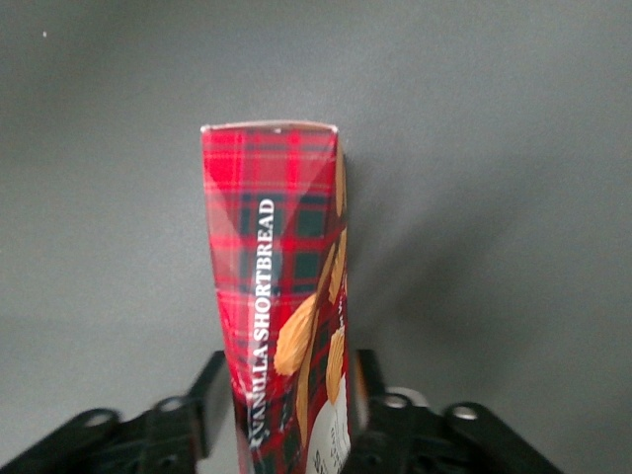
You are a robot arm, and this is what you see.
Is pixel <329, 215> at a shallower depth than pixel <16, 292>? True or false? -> true
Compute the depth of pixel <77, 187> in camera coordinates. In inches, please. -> approximately 8.8 inches
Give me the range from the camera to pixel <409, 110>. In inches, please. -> approximately 8.3 inches
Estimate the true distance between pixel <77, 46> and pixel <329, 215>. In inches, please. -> approximately 7.9 inches
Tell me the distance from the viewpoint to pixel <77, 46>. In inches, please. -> approximately 8.5 inches
